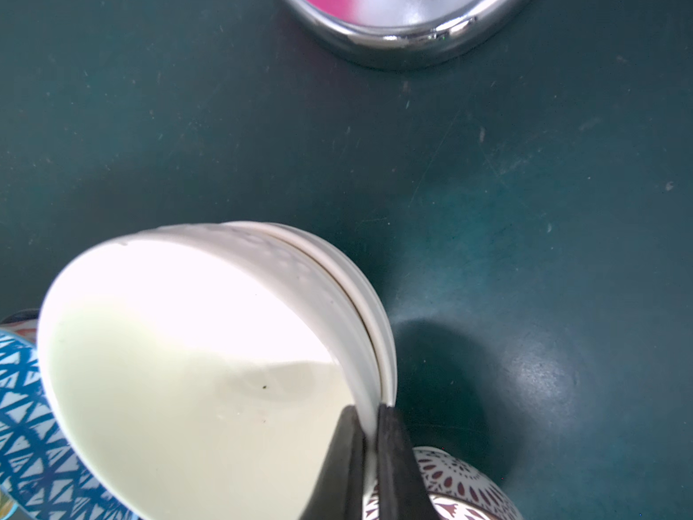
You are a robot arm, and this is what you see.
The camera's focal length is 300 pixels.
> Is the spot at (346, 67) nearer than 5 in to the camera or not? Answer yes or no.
no
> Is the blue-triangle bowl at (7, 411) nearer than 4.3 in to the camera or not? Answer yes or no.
no
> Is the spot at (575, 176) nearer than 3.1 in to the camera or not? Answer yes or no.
no
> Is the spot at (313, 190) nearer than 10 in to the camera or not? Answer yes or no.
yes
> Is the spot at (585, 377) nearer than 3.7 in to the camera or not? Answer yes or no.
no
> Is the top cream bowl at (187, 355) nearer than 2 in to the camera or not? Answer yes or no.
no
